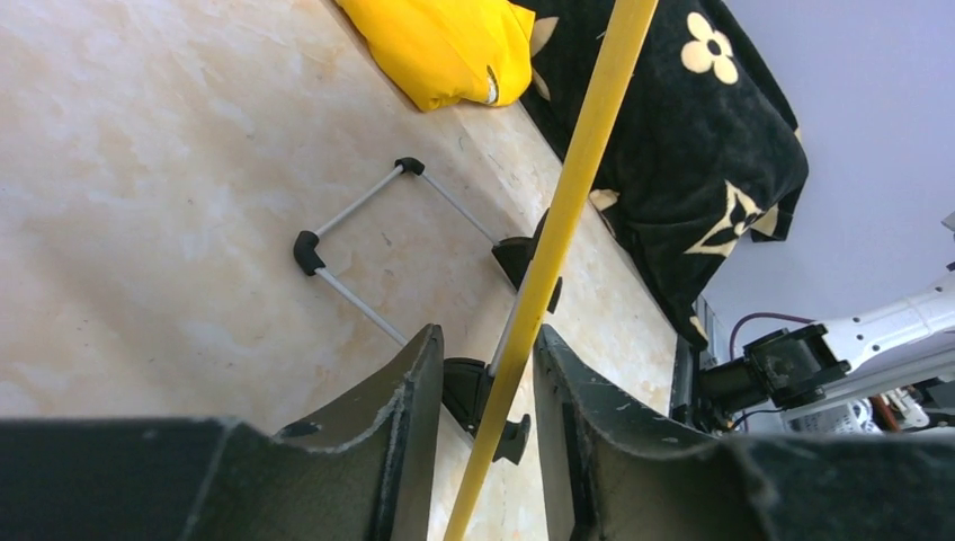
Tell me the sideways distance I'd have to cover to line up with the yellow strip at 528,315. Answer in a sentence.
The sideways correction needed to align the end effector with the yellow strip at 528,315 is 10mm to the right.
